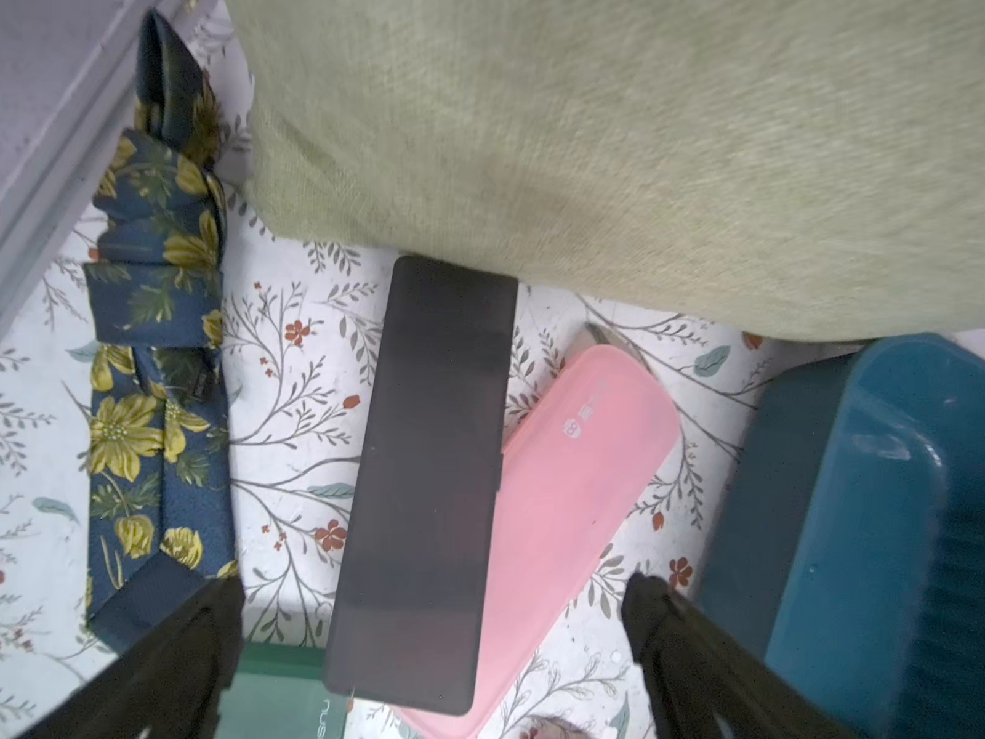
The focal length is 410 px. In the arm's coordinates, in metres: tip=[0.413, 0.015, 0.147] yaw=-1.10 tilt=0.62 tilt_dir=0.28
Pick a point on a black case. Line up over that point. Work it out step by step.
Black case: pixel (427, 479)
Going straight down, the gripper lands at: (417, 512)
Error right in the picture ≈ 0.005 m
Error up in the picture ≈ 0.014 m
Picture right, in the arm's axes = (cos(yaw), sin(yaw)) = (cos(-1.10), sin(-1.10)) = (0.454, -0.891)
Picture up, in the arm's axes = (-sin(yaw), cos(yaw)) = (0.891, 0.454)
Move = error right × picture right + error up × picture up = 0.005 × (0.454, -0.891) + 0.014 × (0.891, 0.454) = (0.015, 0.002) m
Goal = tip + move = (0.413, 0.015) + (0.015, 0.002) = (0.428, 0.017) m
Length of the move = √(0.015² + 0.002²) = 0.015 m
Lined up before moving (within 0.02 m)? 0.015 < 0.02, so yes
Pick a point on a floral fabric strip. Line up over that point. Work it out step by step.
Floral fabric strip: pixel (158, 383)
Going straight down, the gripper lands at: (417, 512)
Error right in the picture ≈ -0.121 m
Error up in the picture ≈ 0.056 m
Picture right, in the arm's axes = (cos(yaw), sin(yaw)) = (cos(-1.10), sin(-1.10)) = (0.454, -0.891)
Picture up, in the arm's axes = (-sin(yaw), cos(yaw)) = (0.891, 0.454)
Move = error right × picture right + error up × picture up = -0.121 × (0.454, -0.891) + 0.056 × (0.891, 0.454) = (-0.005, 0.133) m
Goal = tip + move = (0.413, 0.015) + (-0.005, 0.133) = (0.408, 0.148) m
Length of the move = √((-0.005)² + 0.133²) = 0.133 m
Lined up before moving (within 0.02 m)? 0.133 ≥ 0.02, so no
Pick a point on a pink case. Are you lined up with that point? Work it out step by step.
Pink case: pixel (575, 487)
Going straight down, the gripper lands at: (417, 512)
Error right in the picture ≈ 0.089 m
Error up in the picture ≈ 0.007 m
Picture right, in the arm's axes = (cos(yaw), sin(yaw)) = (cos(-1.10), sin(-1.10)) = (0.454, -0.891)
Picture up, in the arm's axes = (-sin(yaw), cos(yaw)) = (0.891, 0.454)
Move = error right × picture right + error up × picture up = 0.089 × (0.454, -0.891) + 0.007 × (0.891, 0.454) = (0.047, -0.076) m
Goal = tip + move = (0.413, 0.015) + (0.047, -0.076) = (0.460, -0.061) m
Length of the move = √(0.047² + (-0.076)²) = 0.089 m
Lined up (within 0.02 m)? 0.089 ≥ 0.02, so no
